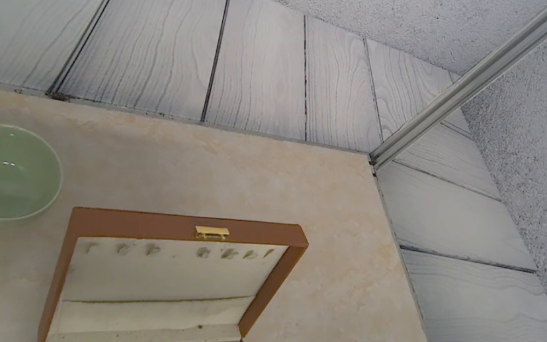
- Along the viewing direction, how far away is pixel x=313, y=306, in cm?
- 71.4 cm.
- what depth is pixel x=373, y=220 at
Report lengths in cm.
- 89.6 cm.
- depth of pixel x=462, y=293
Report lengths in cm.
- 82.1 cm.
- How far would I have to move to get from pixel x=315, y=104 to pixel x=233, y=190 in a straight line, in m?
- 0.226 m.
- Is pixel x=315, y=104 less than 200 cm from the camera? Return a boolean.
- True
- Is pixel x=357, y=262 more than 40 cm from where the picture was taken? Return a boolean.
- True
